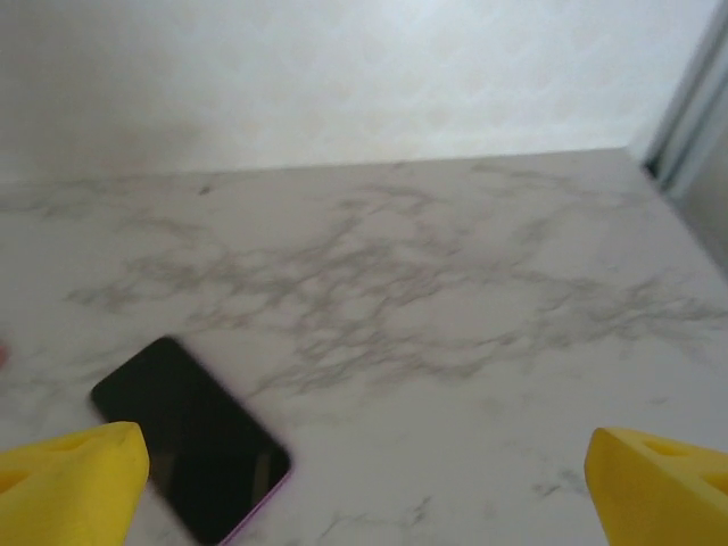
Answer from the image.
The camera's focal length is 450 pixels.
How far is pixel 516,139 from me, looking through this camera? Measure in millimetres. 480mm
Tell me which of pixel 332,353 and pixel 81,211 sits nearer to the lens. Pixel 332,353
What's the camera's distance to pixel 61,106? Measure in millimetres. 426mm
I'd like the distance from the camera to pixel 503,220. Measure in millimetres. 424mm
How far is pixel 424,407 from where the picture was taken? Measure in millimetres. 303mm
Work out how far pixel 193,348 is from the camera's viewpoint. Measure in millimetres. 342mm
